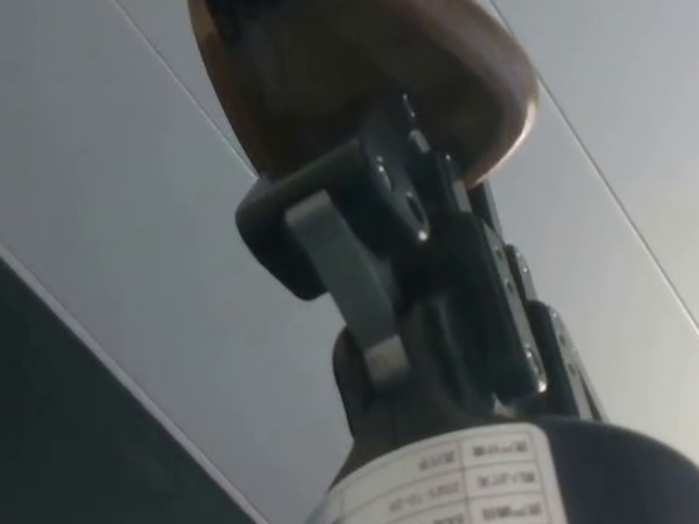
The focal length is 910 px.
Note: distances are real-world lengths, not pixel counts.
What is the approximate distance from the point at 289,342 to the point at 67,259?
36.4 cm

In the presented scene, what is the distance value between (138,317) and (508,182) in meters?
0.614

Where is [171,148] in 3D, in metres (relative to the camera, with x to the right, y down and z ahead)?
(-0.254, -0.161, 1.291)

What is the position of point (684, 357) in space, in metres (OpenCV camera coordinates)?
(0.480, 0.138, 1.324)

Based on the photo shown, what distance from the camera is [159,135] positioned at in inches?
50.47

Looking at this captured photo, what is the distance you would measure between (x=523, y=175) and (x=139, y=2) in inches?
21.74

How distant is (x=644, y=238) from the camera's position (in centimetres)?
124.0

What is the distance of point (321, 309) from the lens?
54.99 inches

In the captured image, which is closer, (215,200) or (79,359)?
(215,200)

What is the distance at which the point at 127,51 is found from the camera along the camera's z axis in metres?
1.229

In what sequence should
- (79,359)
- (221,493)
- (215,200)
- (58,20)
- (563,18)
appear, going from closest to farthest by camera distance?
(563,18)
(58,20)
(215,200)
(79,359)
(221,493)

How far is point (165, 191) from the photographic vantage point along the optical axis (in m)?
1.323

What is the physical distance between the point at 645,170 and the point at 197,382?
0.759 m

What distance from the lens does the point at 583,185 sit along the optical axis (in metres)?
1.213

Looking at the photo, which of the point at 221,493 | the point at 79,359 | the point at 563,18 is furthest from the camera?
the point at 221,493

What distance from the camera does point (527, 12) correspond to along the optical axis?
1113mm

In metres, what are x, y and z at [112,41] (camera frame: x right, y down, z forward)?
(-0.317, -0.296, 1.224)

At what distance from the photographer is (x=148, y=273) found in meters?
1.389

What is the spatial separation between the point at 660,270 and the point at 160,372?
2.565ft

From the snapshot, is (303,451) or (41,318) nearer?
(41,318)

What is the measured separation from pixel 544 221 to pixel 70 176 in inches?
26.69

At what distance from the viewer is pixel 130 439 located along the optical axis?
144.0cm
